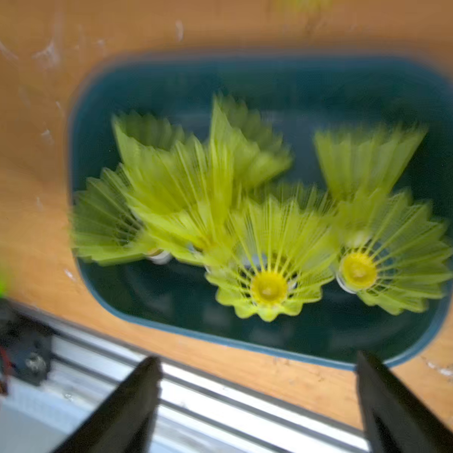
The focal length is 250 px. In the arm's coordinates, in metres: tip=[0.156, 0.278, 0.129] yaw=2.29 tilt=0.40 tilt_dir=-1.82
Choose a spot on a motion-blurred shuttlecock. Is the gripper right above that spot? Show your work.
Motion-blurred shuttlecock: pixel (276, 271)
Spot straight below the gripper: (271, 308)
Gap right in the image ≈ 0.002 m
Gap up in the image ≈ 0.019 m
Image right, in the arm's axes = (cos(yaw), sin(yaw)) = (cos(2.29), sin(2.29)) = (-0.659, 0.752)
Image up, in the arm's axes = (-sin(yaw), cos(yaw)) = (-0.752, -0.659)
Move = gap right * image right + gap up * image up = 0.002 * (-0.659, 0.752) + 0.019 * (-0.752, -0.659) = (-0.016, -0.011) m
Goal = tip + move = (0.156, 0.278) + (-0.016, -0.011) = (0.140, 0.267) m
Distance to move = sqrt((-0.016)^2 + (-0.011)^2) = 0.019 m
Lined up (within 0.02 m)? 0.019 < 0.02, so yes
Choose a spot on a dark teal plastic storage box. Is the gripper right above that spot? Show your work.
Dark teal plastic storage box: pixel (309, 91)
Spot straight below the gripper: (271, 308)
Gap right in the image ≈ 0.016 m
Gap up in the image ≈ 0.120 m
Image right, in the arm's axes = (cos(yaw), sin(yaw)) = (cos(2.29), sin(2.29)) = (-0.659, 0.752)
Image up, in the arm's axes = (-sin(yaw), cos(yaw)) = (-0.752, -0.659)
Move = gap right * image right + gap up * image up = 0.016 * (-0.659, 0.752) + 0.120 * (-0.752, -0.659) = (-0.101, -0.067) m
Goal = tip + move = (0.156, 0.278) + (-0.101, -0.067) = (0.055, 0.211) m
Distance to move = sqrt((-0.101)^2 + (-0.067)^2) = 0.121 m
Lined up (within 0.02 m)? 0.121 >= 0.02, so no
